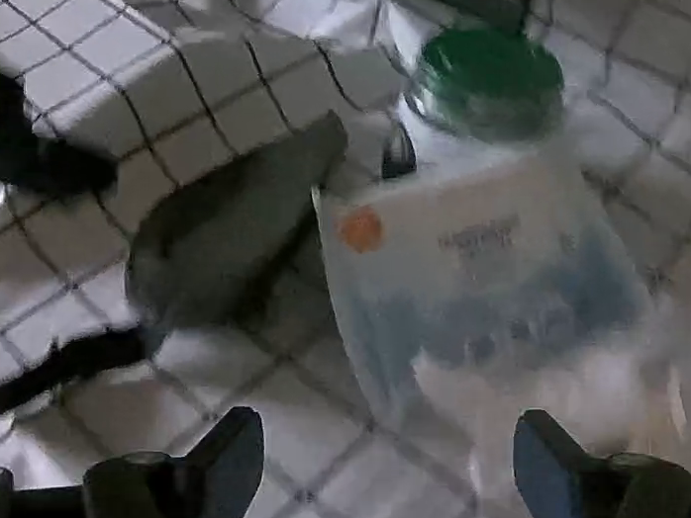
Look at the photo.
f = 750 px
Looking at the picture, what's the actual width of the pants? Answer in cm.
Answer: No pants in view, so I can't say.
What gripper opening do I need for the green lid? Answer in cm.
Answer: About 6.5 cm across.
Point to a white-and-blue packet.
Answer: x=474, y=265
